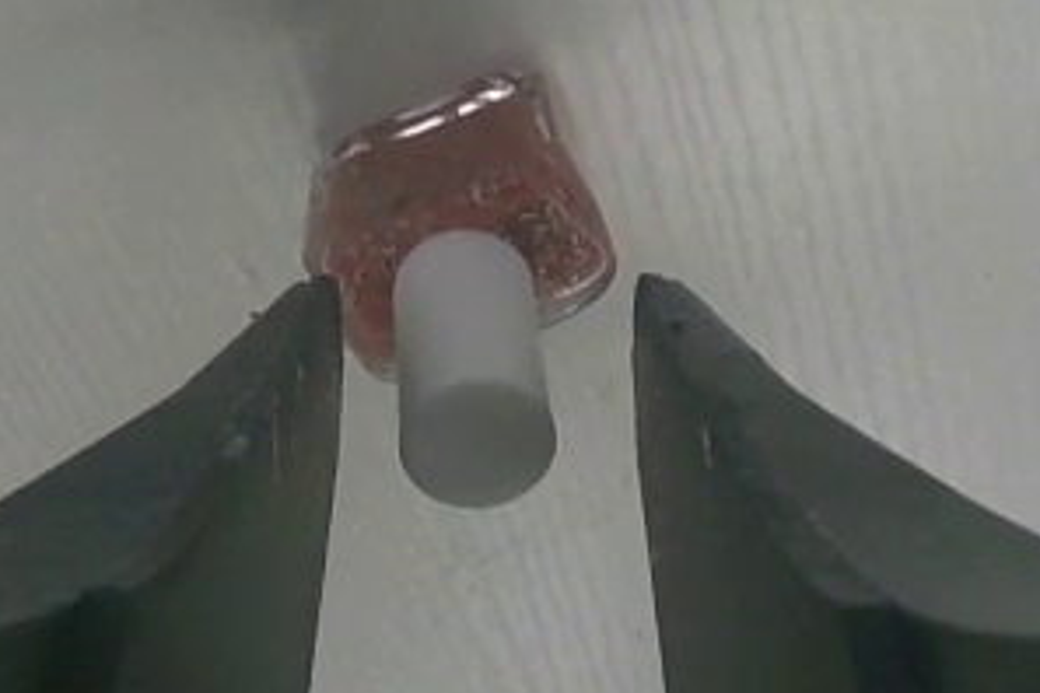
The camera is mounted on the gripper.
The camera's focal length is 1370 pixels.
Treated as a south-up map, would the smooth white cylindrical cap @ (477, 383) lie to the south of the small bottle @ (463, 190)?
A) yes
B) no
B
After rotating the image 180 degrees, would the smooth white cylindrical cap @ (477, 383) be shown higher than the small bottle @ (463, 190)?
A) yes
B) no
A
